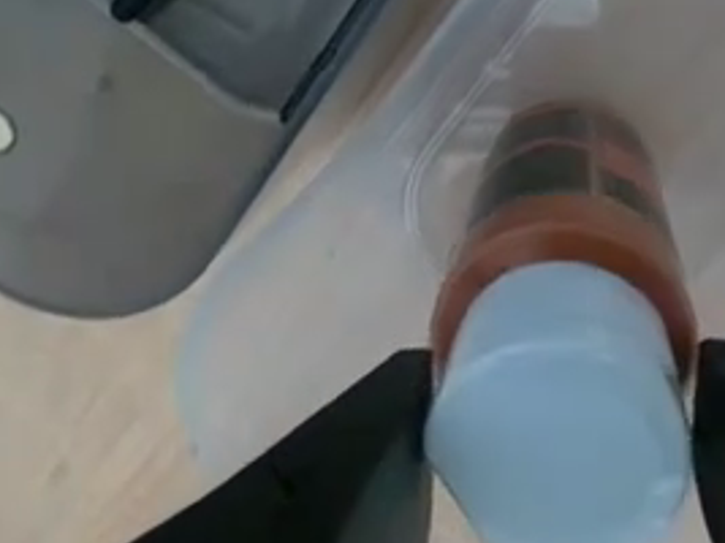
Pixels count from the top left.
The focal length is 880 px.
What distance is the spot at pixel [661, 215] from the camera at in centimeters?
about 11.8 cm
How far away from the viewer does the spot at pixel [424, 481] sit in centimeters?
about 9.4 cm
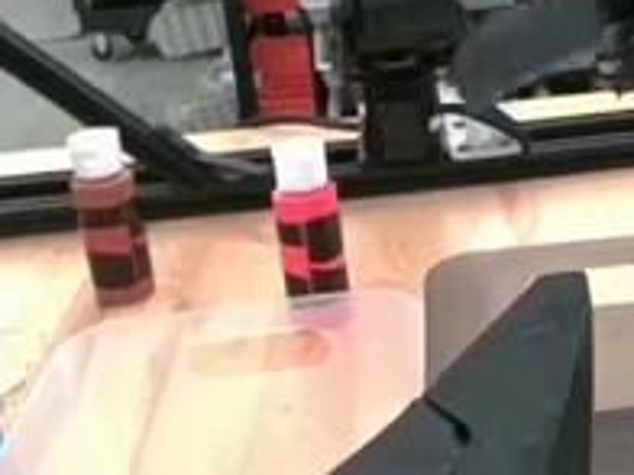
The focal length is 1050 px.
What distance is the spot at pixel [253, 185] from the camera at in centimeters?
about 76.1 cm
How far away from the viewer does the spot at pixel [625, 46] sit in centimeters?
about 31.4 cm
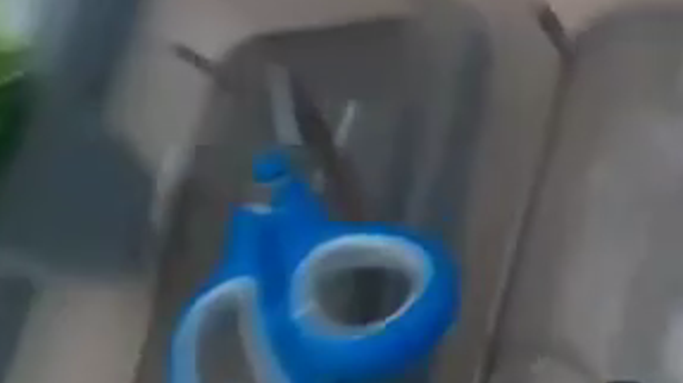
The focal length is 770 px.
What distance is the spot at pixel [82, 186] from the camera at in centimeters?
about 28.4 cm
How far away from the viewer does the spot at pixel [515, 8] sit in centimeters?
about 25.7 cm
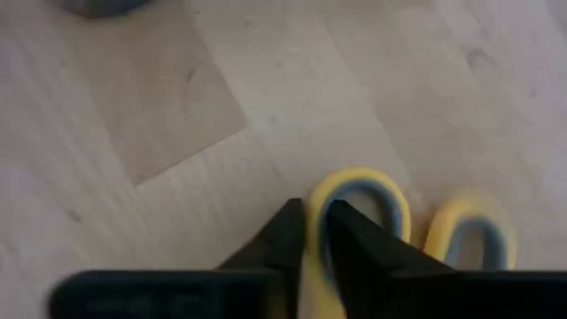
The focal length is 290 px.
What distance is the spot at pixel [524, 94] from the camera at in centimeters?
about 7.1 cm
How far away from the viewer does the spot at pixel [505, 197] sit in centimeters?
about 7.3 cm
